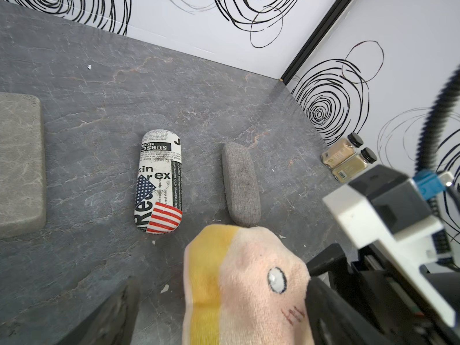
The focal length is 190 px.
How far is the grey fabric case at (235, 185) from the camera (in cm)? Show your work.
True size ≈ 6.3 cm
Edge pixels: (224, 187), (257, 182)
Apparent size = √((257 − 224)² + (187 − 182)²) = 33 px
Depth = focal length × true size ÷ apparent size = 190 × 6.3 ÷ 33 = 36.3 cm
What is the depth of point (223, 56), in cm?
64.8
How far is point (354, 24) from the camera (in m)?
0.644
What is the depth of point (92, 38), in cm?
40.1
